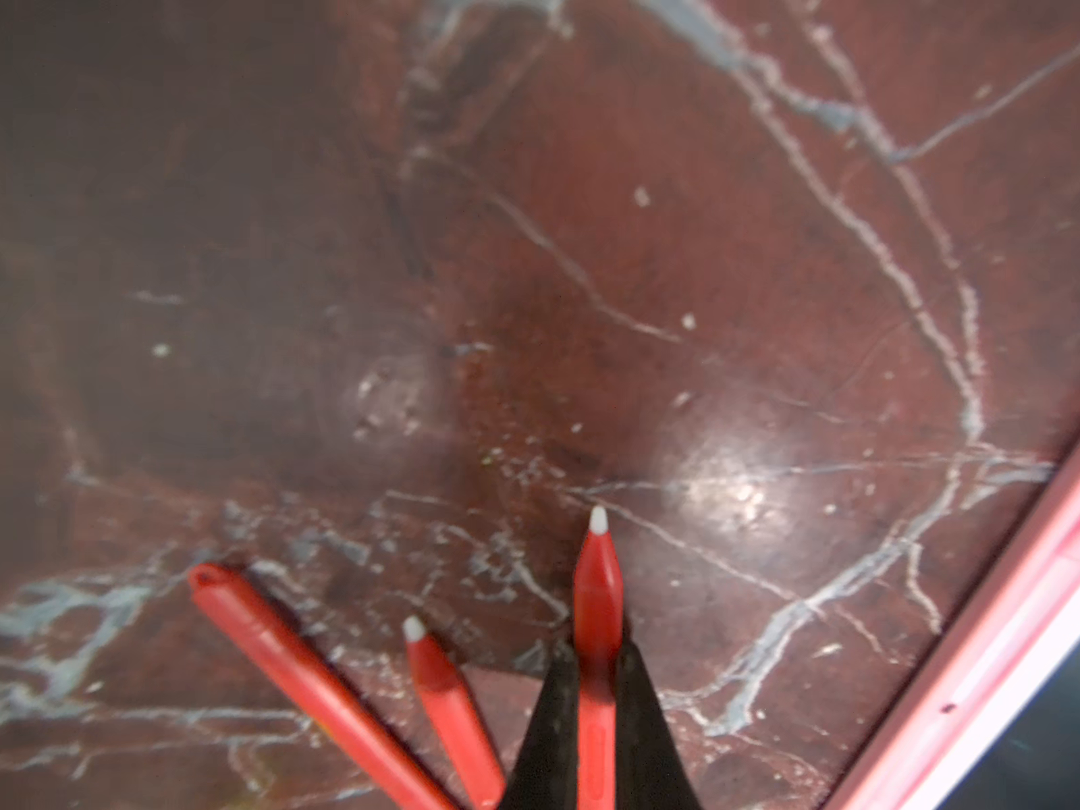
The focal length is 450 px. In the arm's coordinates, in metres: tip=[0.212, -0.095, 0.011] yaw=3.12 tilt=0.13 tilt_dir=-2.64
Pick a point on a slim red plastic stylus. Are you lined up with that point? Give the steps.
Slim red plastic stylus: at (597, 582)
Spot straight below the gripper: (595, 659)
Error right in the picture ≈ 0.001 m
Error up in the picture ≈ 0.022 m
Picture right, in the arm's axes = (cos(yaw), sin(yaw)) = (cos(3.12), sin(3.12)) = (-1.000, 0.022)
Picture up, in the arm's axes = (-sin(yaw), cos(yaw)) = (-0.022, -1.000)
Move = error right * picture right + error up * picture up = 0.001 * (-1.000, 0.022) + 0.022 * (-0.022, -1.000) = (-0.001, -0.022) m
New position = tip + move = (0.212, -0.095) + (-0.001, -0.022) = (0.211, -0.117) m
Distance to move = sqrt((-0.001)^2 + (-0.022)^2) = 0.022 m
Lined up (within 0.02 m)? 0.022 >= 0.02, so no
